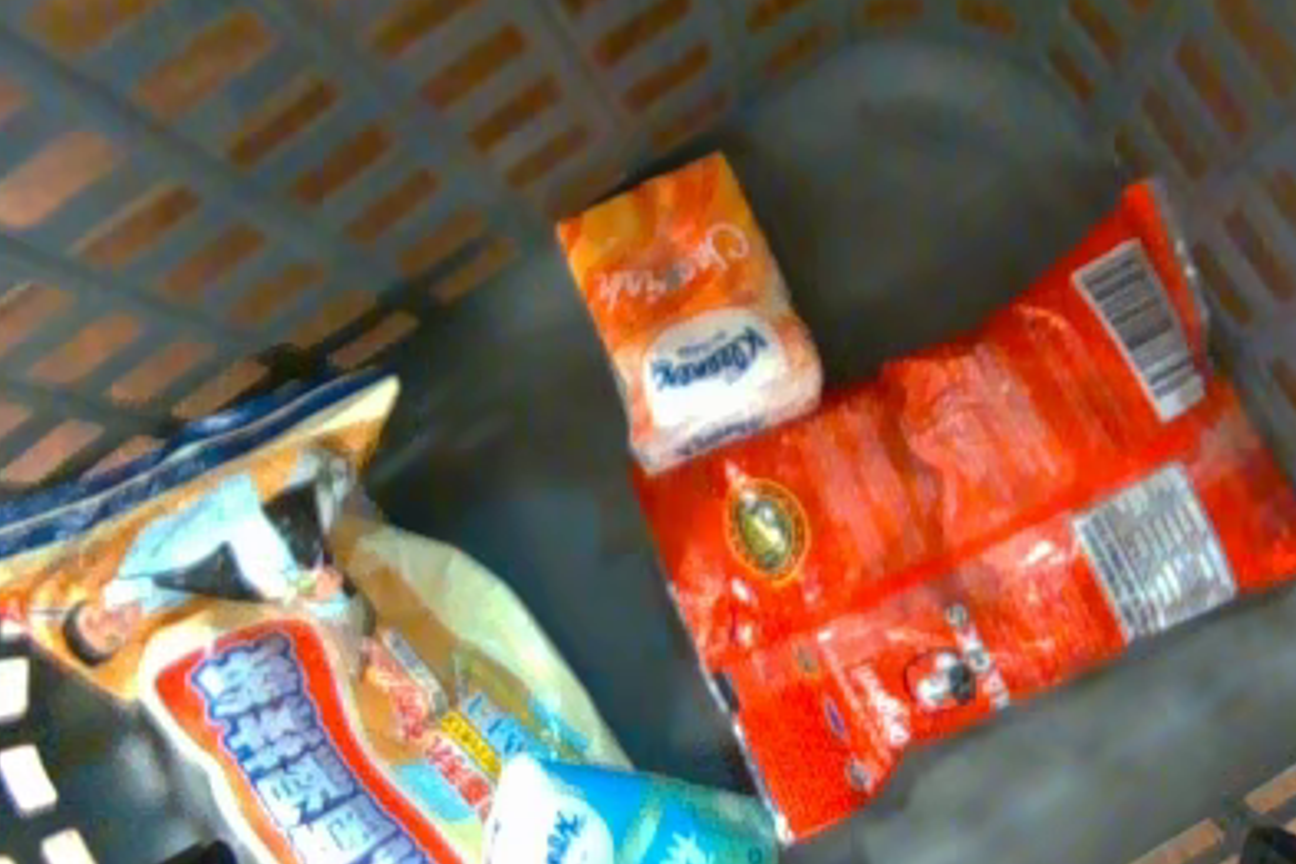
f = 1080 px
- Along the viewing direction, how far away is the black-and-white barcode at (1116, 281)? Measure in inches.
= 11.0
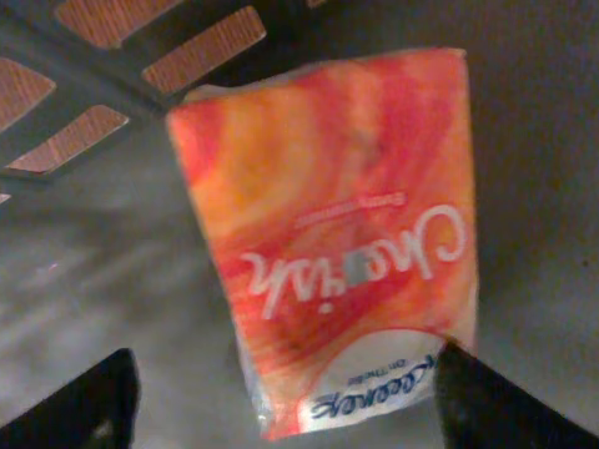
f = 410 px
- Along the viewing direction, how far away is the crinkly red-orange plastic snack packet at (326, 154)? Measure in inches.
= 2.5
